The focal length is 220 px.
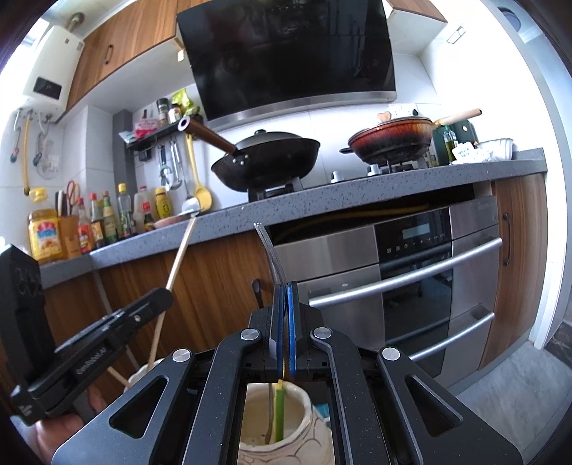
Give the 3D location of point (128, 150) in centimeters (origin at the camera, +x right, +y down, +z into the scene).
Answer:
(-82.6, -44.9, 87.4)

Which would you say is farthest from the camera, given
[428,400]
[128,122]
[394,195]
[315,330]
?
[128,122]

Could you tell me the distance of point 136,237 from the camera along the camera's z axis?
37.6 centimetres

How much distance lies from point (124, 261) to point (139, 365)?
1.118 ft

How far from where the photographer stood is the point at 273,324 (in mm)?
88

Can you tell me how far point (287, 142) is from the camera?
1.821 feet

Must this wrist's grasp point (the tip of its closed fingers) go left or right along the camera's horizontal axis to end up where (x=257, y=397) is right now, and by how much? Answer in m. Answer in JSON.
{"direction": "left", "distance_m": 0.027}

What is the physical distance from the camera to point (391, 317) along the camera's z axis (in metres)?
0.41

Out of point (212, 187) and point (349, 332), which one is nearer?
point (349, 332)

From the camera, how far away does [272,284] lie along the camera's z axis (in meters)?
0.41

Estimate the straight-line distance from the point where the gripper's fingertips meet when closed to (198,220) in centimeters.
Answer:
29.3

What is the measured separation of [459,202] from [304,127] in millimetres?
730

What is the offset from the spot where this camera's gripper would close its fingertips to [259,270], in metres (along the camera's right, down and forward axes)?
(-0.052, 0.026, 0.276)

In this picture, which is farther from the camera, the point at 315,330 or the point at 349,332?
the point at 349,332

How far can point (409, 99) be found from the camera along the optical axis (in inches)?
33.81

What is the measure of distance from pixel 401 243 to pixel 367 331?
0.20 metres

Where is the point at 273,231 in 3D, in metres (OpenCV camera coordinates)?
(-0.024, -0.009, 0.423)

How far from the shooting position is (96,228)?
0.60 metres

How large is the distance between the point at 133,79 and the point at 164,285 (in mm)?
963

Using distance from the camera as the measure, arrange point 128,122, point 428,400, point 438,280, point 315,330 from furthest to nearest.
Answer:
1. point 128,122
2. point 438,280
3. point 315,330
4. point 428,400

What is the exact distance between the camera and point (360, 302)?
0.41 meters

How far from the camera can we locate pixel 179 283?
41.4cm

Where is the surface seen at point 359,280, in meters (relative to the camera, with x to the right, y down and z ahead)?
(0.142, 0.086, 0.404)

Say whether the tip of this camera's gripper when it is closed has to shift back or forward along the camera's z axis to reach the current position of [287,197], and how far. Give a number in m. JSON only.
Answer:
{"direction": "forward", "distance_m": 0.230}

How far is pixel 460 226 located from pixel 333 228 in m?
0.30

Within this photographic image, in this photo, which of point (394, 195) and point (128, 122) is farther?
point (128, 122)

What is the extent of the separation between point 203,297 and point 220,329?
0.262ft
